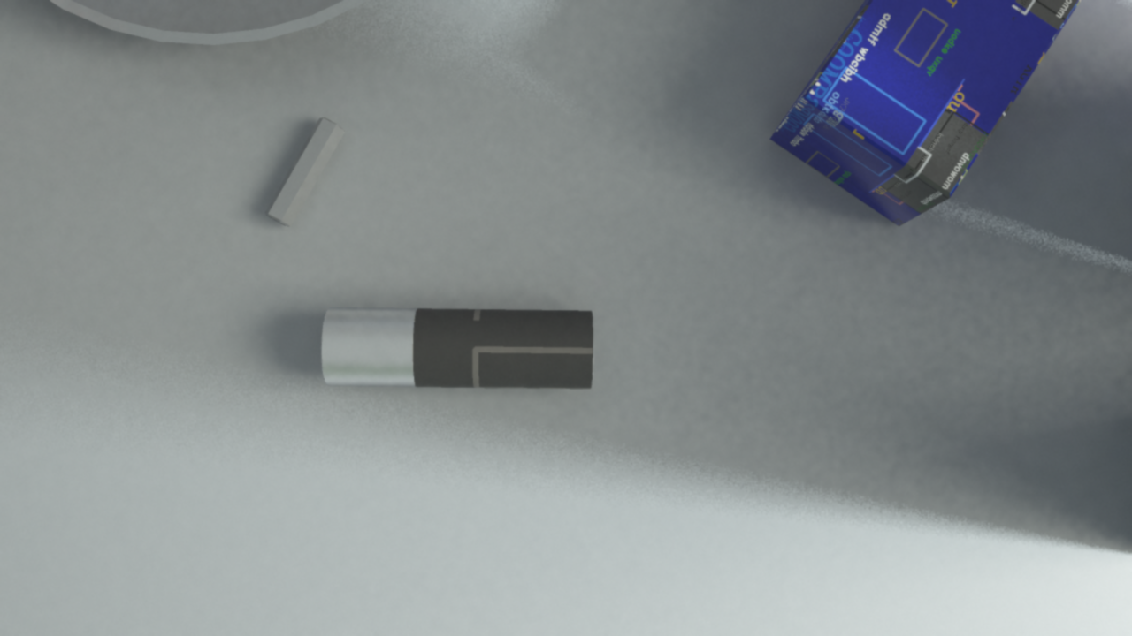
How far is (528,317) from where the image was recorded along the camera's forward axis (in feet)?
0.943

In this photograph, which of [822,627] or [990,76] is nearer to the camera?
[990,76]

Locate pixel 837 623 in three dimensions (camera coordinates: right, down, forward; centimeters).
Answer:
(7.4, 8.3, 29.9)

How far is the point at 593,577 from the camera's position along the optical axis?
0.979ft

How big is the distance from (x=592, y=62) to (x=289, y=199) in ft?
0.304

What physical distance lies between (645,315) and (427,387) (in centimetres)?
6.3

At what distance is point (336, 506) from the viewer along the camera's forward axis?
0.980ft

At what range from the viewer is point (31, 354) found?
0.987ft

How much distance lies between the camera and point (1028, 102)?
31.5cm

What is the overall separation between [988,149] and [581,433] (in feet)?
0.461

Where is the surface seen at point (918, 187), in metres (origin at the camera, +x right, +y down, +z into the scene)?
(0.089, -0.033, 0.277)

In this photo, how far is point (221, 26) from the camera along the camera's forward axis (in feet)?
0.949

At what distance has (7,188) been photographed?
305 mm

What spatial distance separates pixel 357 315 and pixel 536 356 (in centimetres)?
4.8

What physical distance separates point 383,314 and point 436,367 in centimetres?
2.0

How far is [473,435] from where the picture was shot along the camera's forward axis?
0.301m

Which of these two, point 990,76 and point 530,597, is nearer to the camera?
point 990,76

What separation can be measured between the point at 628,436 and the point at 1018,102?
0.147m

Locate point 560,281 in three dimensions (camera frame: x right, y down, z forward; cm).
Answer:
(-0.2, -1.0, 30.6)

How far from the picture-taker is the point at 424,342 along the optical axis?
0.927 feet
